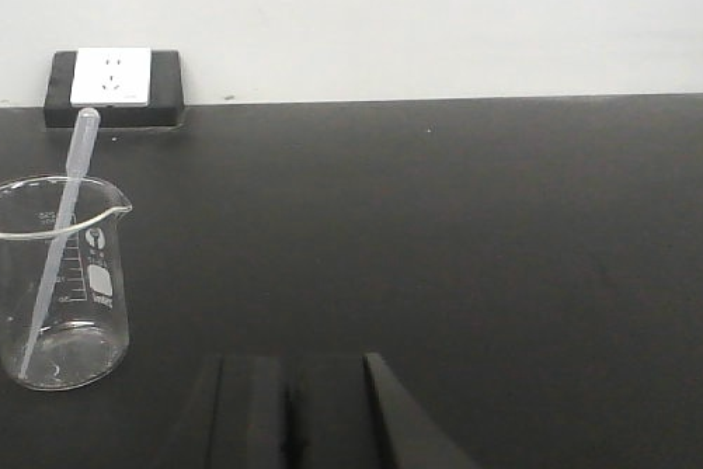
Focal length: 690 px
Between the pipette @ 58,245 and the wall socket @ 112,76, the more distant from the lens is the wall socket.
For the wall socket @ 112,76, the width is 8.7 cm.
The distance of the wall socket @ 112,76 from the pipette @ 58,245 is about 51.6 cm.
